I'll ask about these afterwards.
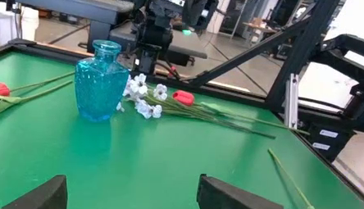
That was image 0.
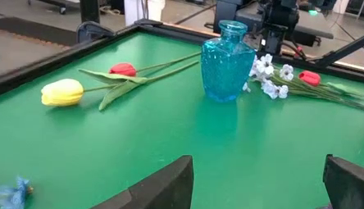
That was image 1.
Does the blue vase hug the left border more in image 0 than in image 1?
yes

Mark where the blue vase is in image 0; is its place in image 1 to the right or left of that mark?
right

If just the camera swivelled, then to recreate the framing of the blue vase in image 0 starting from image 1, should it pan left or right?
right

